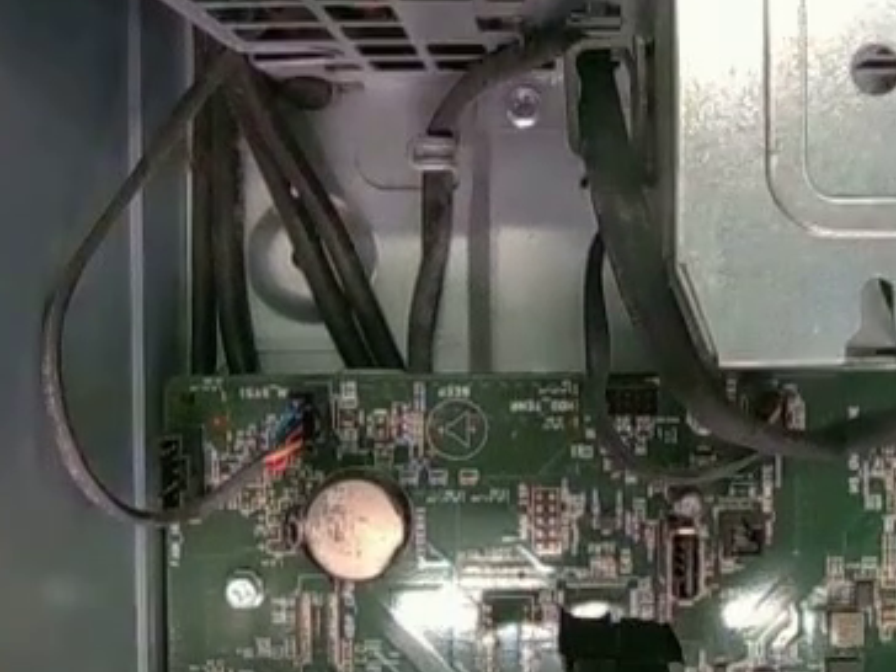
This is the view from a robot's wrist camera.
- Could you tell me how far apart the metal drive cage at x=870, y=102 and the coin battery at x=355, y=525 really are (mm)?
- Estimated: 130 millimeters.
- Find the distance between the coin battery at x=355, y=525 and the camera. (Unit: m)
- Somewhere near 0.195 meters.
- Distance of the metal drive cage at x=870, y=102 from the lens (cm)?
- Close to 11.8 centimeters.
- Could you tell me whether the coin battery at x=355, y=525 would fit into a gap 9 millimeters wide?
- no
